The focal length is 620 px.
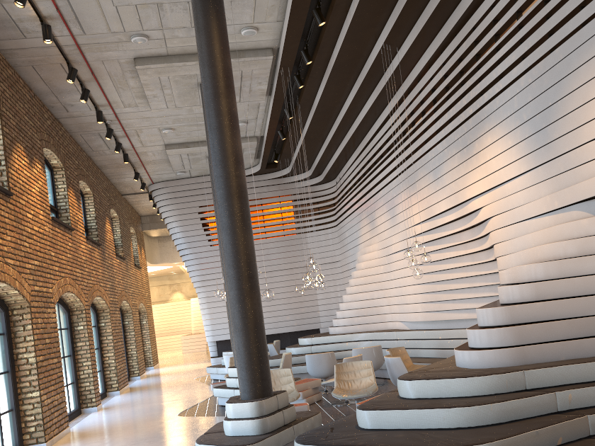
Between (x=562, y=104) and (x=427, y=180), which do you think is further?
(x=427, y=180)

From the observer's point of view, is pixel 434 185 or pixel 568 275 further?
pixel 434 185

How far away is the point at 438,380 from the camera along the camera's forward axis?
5.22 metres

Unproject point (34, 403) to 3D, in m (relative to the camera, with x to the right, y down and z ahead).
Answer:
(-4.01, 2.74, 9.35)

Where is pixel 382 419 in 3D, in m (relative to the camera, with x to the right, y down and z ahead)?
(0.71, 1.64, 5.07)

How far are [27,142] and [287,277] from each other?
10231mm

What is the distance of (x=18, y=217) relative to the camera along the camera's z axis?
9660mm

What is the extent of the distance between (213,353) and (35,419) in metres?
11.2

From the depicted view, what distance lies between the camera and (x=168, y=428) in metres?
9.71

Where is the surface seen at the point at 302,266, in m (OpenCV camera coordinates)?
(0.17, 1.37, 19.56)

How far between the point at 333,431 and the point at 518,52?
186 inches

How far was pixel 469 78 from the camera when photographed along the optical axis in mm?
8862

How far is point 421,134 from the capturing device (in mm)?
10857

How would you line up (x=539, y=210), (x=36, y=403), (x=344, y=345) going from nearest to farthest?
(x=539, y=210), (x=36, y=403), (x=344, y=345)

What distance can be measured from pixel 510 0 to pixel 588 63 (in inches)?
74.4

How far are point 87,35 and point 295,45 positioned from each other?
3.24 meters

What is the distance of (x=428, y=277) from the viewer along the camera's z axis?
37.6 feet

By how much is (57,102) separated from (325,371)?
7.25 meters

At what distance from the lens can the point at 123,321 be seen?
782 inches

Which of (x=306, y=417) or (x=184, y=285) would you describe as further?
(x=184, y=285)

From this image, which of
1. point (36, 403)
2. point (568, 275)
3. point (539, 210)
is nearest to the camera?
point (568, 275)

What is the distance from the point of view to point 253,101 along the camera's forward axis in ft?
43.6

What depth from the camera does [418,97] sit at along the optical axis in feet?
35.7
